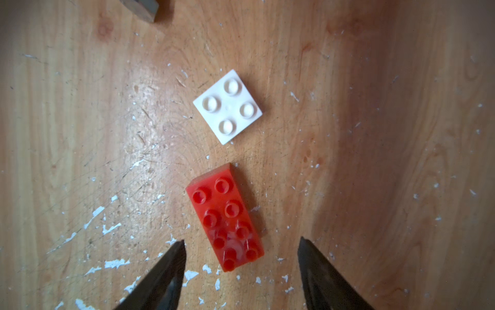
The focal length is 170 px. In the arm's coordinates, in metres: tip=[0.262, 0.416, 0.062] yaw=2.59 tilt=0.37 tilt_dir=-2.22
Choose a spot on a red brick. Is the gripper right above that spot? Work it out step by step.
Red brick: pixel (224, 217)
Where the gripper would land: (242, 229)
Gap right in the image ≈ -0.011 m
Gap up in the image ≈ 0.006 m
Image right, in the arm's axes = (cos(yaw), sin(yaw)) = (cos(2.59), sin(2.59)) = (-0.852, 0.524)
Image up, in the arm's axes = (-sin(yaw), cos(yaw)) = (-0.524, -0.852)
Move = gap right × image right + gap up × image up = -0.011 × (-0.852, 0.524) + 0.006 × (-0.524, -0.852) = (0.006, -0.011) m
New position = tip + move = (0.262, 0.416) + (0.006, -0.011) = (0.268, 0.405) m
Distance to move = √(0.006² + (-0.011)²) = 0.013 m
Lined up (within 0.02 m)? 0.013 < 0.02, so yes
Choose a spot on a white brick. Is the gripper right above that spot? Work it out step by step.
White brick: pixel (227, 106)
Where the gripper would land: (242, 229)
Gap right in the image ≈ -0.010 m
Gap up in the image ≈ 0.075 m
Image right, in the arm's axes = (cos(yaw), sin(yaw)) = (cos(2.59), sin(2.59)) = (-0.852, 0.524)
Image up, in the arm's axes = (-sin(yaw), cos(yaw)) = (-0.524, -0.852)
Move = gap right × image right + gap up × image up = -0.010 × (-0.852, 0.524) + 0.075 × (-0.524, -0.852) = (-0.031, -0.069) m
New position = tip + move = (0.262, 0.416) + (-0.031, -0.069) = (0.231, 0.347) m
Distance to move = √((-0.031)² + (-0.069)²) = 0.076 m
Lined up (within 0.02 m)? 0.076 ≥ 0.02, so no
